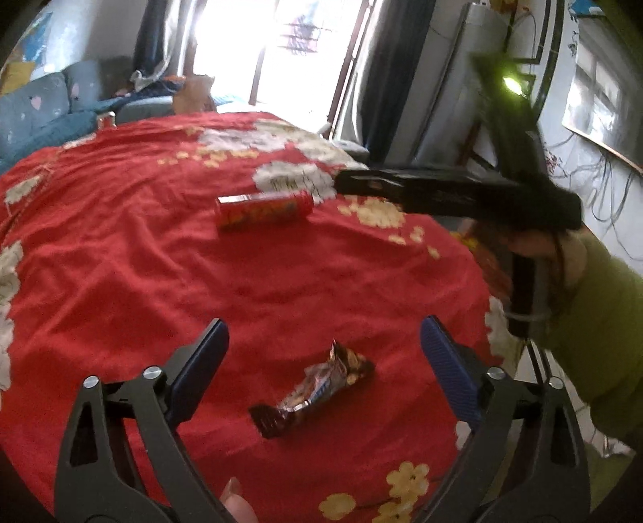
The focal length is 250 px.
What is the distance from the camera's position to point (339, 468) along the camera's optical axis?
92mm

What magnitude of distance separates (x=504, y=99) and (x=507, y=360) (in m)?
0.213

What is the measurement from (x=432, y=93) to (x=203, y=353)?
7.276ft

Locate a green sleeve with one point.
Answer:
[594, 322]

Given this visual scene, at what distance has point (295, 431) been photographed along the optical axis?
10.5 centimetres

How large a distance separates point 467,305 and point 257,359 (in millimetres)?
195

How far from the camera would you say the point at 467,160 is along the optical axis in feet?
5.261

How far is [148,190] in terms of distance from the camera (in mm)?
221

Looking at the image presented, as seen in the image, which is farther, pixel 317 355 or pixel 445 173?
pixel 317 355

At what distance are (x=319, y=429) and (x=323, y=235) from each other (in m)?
0.170

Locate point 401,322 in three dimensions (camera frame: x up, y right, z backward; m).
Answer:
(-0.051, 0.062, -0.181)

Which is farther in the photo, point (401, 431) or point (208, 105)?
point (208, 105)

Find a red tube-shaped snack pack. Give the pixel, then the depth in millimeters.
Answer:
(264, 209), 217 millimeters

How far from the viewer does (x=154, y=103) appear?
1.111m

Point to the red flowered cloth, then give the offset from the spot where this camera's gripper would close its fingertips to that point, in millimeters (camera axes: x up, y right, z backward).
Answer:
(140, 261), offset (31, -143, -28)

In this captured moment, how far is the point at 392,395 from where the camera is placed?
131 mm

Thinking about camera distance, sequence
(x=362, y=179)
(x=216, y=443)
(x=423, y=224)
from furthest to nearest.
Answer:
(x=423, y=224)
(x=362, y=179)
(x=216, y=443)

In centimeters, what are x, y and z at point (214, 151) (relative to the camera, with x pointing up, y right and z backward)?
(16.0, -16.3, -33.1)

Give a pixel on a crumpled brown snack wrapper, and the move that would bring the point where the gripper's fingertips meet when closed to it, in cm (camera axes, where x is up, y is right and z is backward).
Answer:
[314, 388], offset (-3.4, -0.3, 1.3)

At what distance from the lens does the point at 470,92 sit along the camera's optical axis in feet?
4.048

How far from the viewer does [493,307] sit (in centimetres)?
21.2
